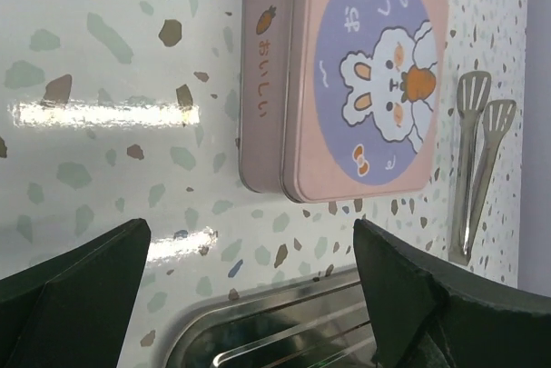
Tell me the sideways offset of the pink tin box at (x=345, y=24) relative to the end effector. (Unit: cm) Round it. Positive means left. -6
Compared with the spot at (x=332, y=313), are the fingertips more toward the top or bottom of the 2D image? top
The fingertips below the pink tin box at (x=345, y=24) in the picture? yes
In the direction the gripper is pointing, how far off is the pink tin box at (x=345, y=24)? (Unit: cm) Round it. 14
